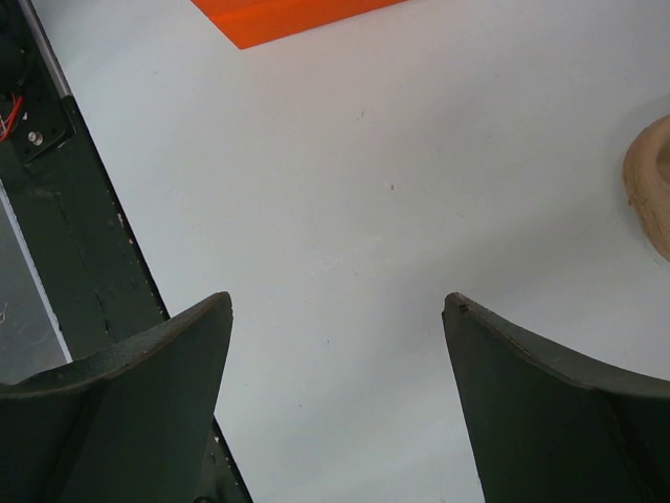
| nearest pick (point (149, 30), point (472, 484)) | Point (472, 484) |
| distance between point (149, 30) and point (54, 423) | 454mm |
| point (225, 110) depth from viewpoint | 385mm |
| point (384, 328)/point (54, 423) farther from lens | Point (384, 328) |
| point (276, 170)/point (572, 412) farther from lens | Point (276, 170) |
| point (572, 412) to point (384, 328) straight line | 284mm |
